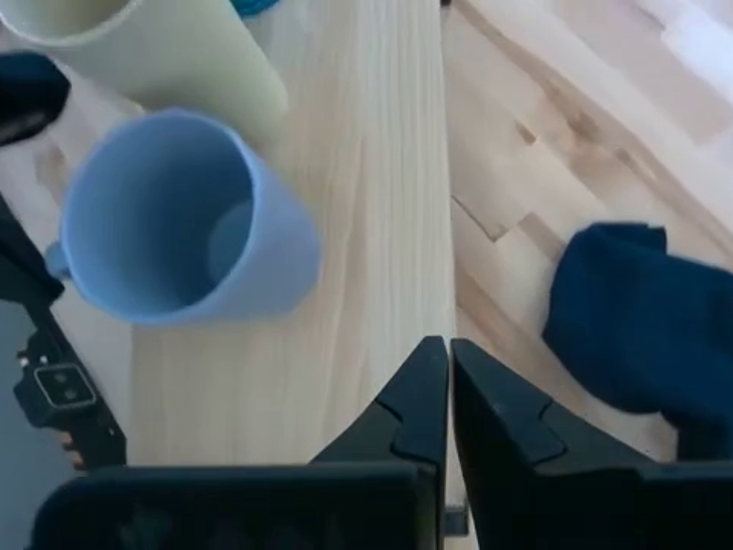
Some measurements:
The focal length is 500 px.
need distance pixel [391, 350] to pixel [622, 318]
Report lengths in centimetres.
18.7
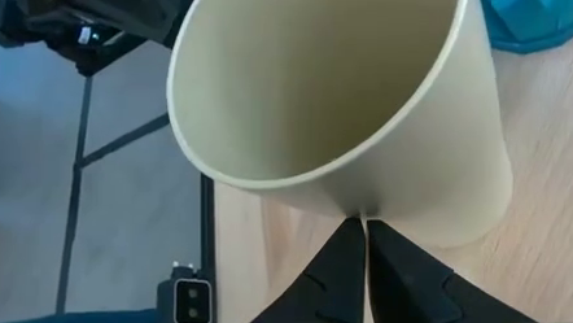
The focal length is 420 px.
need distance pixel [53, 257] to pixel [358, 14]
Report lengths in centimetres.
236.7
